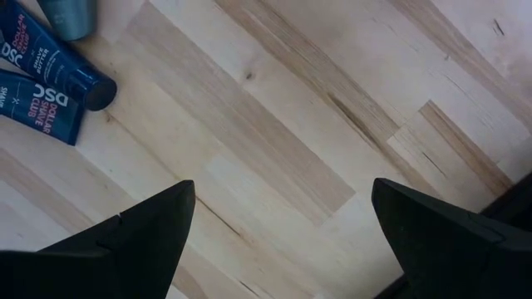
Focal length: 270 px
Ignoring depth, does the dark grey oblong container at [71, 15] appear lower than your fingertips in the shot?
No.

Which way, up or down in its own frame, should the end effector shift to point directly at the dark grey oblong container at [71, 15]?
It's up in the gripper's frame.

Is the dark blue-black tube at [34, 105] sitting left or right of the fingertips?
For the dark blue-black tube at [34, 105], it's left.

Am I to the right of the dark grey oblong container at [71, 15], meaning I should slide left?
yes

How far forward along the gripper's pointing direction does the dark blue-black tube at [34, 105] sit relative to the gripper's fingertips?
Around 0.108 meters to go.

